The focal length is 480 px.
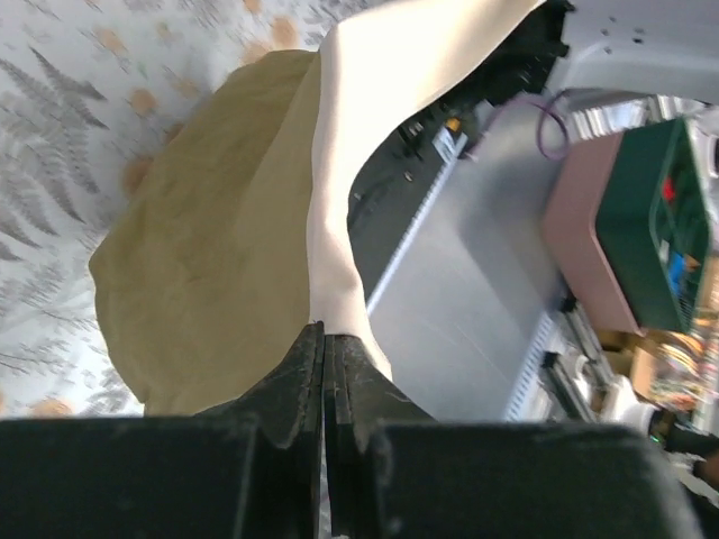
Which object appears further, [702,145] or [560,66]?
[702,145]

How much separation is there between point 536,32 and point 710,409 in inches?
145.99

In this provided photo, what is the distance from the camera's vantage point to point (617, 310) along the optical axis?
2.680 feet

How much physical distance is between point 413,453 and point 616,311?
0.898 meters

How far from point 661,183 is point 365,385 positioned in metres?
0.734

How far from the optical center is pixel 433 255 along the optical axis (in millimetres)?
581

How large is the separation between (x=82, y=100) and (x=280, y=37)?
0.186m

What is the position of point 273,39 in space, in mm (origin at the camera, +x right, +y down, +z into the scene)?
(-76, -201, 420)

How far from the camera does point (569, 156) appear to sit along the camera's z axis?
836 mm

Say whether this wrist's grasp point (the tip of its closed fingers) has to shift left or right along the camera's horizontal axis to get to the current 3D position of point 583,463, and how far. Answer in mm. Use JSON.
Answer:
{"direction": "right", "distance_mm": 23}

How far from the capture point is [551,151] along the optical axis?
0.806 meters

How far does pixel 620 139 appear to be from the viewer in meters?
0.778

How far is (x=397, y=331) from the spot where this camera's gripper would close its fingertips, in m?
0.395

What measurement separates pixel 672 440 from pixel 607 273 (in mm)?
373

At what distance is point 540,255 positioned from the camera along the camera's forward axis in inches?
30.93

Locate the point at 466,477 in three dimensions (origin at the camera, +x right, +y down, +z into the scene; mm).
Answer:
(7, 13, 31)

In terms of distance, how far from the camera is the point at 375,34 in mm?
222

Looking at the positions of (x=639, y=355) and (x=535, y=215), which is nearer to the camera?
(x=535, y=215)

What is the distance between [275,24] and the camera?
42.1 cm

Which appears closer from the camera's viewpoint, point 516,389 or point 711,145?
point 516,389

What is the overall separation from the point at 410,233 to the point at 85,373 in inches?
13.99

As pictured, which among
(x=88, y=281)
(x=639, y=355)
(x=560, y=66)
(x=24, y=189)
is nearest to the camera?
(x=24, y=189)

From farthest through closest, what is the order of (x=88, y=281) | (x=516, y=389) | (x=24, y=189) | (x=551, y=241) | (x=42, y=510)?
1. (x=551, y=241)
2. (x=516, y=389)
3. (x=88, y=281)
4. (x=24, y=189)
5. (x=42, y=510)

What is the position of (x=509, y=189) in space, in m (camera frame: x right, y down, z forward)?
(0.217, -0.117, 0.712)

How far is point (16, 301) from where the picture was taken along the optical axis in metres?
0.285

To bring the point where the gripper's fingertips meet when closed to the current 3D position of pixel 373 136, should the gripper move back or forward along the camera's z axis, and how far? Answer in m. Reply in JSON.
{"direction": "forward", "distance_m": 0.058}

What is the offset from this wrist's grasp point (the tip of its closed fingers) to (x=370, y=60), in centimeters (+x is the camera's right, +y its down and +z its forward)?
(1.3, -11.4, 6.8)
